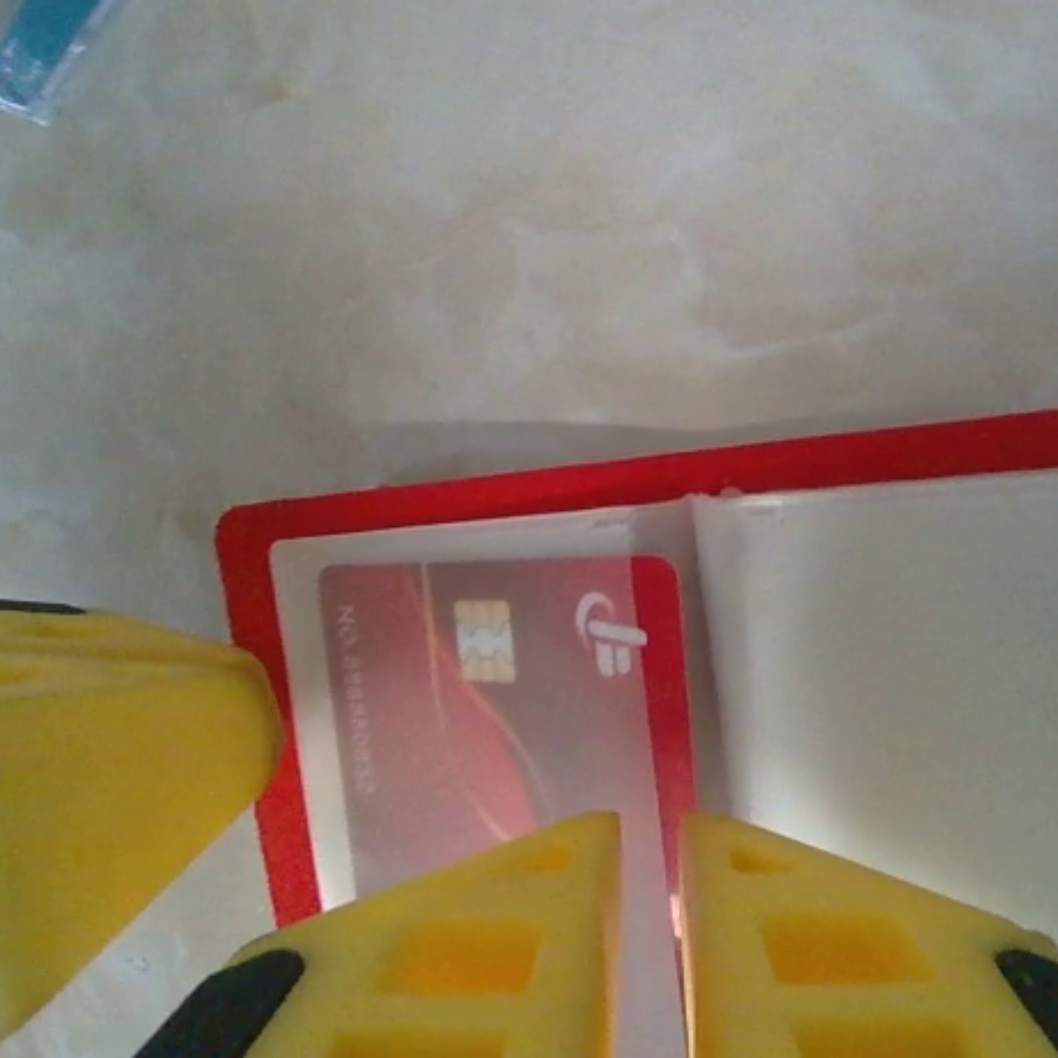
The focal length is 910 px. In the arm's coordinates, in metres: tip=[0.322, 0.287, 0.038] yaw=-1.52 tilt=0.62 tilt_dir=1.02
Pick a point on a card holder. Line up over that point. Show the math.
Card holder: at (831, 460)
Where the gripper would land: (729, 793)
Gap right in the picture ≈ 0.010 m
Gap up in the picture ≈ 0.040 m
Picture right, in the arm's axes = (cos(yaw), sin(yaw)) = (cos(-1.52), sin(-1.52)) = (0.051, -0.999)
Picture up, in the arm's axes = (-sin(yaw), cos(yaw)) = (0.999, 0.051)
Move = gap right × picture right + gap up × picture up = 0.010 × (0.051, -0.999) + 0.040 × (0.999, 0.051) = (0.040, -0.008) m
Goal = tip + move = (0.322, 0.287) + (0.040, -0.008) = (0.362, 0.279) m
Length of the move = √(0.040² + (-0.008)²) = 0.041 m
Lined up to begin with (within 0.02 m)? 0.041 ≥ 0.02, so no
